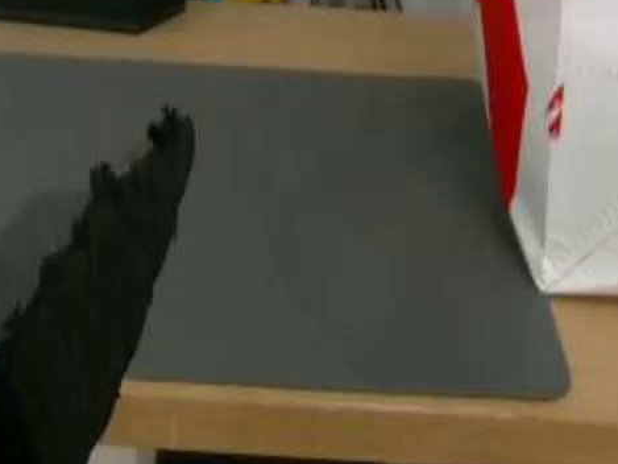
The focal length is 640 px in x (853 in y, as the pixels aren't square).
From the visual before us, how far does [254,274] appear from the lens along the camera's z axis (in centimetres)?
38.1

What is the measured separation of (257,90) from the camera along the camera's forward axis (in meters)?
0.608

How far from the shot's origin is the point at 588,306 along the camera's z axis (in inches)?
13.58

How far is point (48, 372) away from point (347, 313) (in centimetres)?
27.1

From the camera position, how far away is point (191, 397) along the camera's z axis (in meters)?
0.314

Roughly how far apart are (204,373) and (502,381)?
0.469 feet

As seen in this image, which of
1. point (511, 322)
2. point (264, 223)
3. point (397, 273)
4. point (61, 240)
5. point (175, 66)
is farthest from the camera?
point (175, 66)

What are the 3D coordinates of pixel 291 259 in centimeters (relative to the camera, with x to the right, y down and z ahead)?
(-0.9, 1.1, 39.1)

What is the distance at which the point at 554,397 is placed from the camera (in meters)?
0.299

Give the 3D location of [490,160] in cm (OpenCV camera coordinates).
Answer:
(14.2, -4.2, 48.6)

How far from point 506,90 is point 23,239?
0.308 metres

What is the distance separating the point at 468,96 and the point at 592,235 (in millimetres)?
279

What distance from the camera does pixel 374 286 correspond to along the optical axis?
0.368m

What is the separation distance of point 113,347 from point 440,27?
2.478 ft

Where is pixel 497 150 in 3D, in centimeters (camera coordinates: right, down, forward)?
(11.4, -3.6, 37.6)

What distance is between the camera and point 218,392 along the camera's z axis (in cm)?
31.5

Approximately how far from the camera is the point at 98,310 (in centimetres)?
9.8

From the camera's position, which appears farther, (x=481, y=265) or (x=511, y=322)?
(x=481, y=265)

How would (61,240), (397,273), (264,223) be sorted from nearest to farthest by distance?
(61,240) → (397,273) → (264,223)

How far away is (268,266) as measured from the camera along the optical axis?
385 mm

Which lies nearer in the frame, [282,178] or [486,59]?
[486,59]

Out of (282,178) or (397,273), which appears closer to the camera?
(397,273)

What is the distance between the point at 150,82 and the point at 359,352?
0.378 meters
